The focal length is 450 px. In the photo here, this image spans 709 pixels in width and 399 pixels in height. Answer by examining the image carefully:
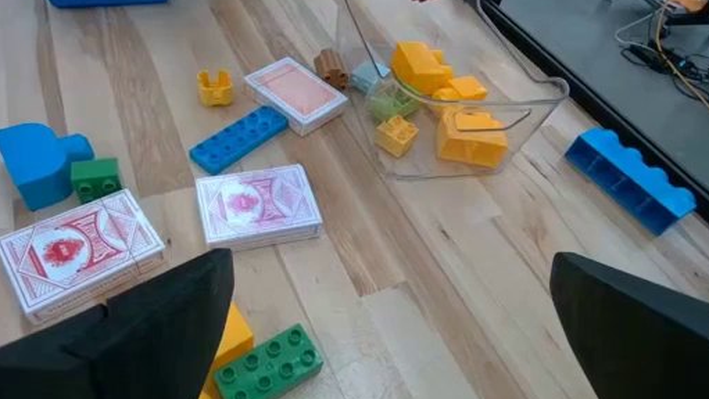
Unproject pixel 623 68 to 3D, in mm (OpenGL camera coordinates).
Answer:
(1557, 759, -2586)

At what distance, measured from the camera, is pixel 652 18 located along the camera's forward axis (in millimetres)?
2953

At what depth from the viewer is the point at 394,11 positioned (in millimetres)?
654

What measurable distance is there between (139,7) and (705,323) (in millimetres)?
619

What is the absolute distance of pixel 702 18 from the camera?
9.683ft

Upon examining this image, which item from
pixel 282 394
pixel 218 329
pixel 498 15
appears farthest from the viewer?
pixel 498 15

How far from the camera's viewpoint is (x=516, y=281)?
392 millimetres

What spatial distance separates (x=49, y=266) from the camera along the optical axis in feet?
0.987

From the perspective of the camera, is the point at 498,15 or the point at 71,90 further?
the point at 498,15

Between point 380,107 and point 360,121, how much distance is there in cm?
3.7

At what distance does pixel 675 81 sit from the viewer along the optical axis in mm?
2612

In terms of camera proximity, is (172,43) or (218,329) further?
(172,43)

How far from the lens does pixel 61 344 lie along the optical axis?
6.1 centimetres

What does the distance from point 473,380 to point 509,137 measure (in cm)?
23.5

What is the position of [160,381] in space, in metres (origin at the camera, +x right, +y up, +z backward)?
(-0.033, -0.031, -0.076)

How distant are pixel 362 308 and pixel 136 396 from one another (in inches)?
11.30

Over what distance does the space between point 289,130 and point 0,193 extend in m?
0.245

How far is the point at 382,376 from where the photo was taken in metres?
0.319

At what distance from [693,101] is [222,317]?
10.266 feet

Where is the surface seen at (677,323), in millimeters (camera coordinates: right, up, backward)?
(51, -20, -71)

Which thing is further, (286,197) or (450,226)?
(450,226)

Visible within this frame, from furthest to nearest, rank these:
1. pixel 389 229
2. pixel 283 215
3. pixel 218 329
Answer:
pixel 389 229 > pixel 283 215 > pixel 218 329

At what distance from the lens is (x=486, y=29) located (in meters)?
0.673
